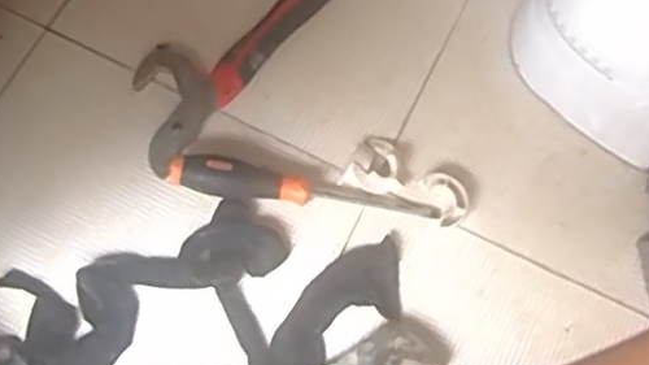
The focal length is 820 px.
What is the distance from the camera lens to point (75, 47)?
66.7cm

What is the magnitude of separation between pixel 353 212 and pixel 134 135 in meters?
0.18

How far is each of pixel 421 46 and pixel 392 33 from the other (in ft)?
0.09

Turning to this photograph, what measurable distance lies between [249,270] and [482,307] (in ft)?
0.57

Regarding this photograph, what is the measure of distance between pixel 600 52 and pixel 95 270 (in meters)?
0.40

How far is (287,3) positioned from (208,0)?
0.230 ft

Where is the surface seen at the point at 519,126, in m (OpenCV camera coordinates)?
(0.157, -0.045, 0.650)

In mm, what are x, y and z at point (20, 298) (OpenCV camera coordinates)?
(-219, 83, 601)

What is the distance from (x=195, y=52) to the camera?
66.6 centimetres

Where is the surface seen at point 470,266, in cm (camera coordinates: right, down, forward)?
(11.0, 6.3, 61.4)

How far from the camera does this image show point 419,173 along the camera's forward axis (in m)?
0.64

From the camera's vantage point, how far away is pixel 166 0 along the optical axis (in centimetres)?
68.0

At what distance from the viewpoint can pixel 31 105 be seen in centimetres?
65.3

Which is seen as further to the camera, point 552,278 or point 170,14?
point 170,14

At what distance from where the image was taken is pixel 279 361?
587mm

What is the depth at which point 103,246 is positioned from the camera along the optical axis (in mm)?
622

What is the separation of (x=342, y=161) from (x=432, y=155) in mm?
72

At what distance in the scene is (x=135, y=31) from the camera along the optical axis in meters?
0.67

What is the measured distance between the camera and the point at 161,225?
2.059ft
